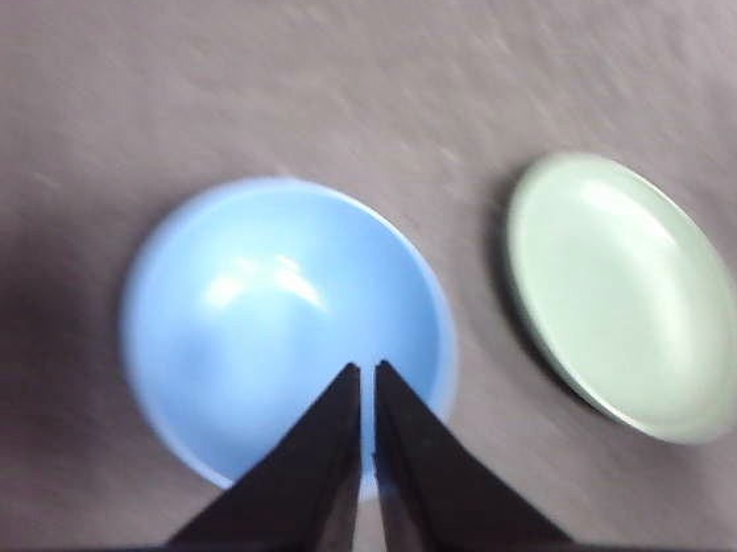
lateral correction for the plate at (624, 293): right by 7.0 inches
remaining end effector advance to the bowl at (282, 320): 6.2 inches
the bowl at (282, 320) lateral offset from the jaws: left by 1.7 inches
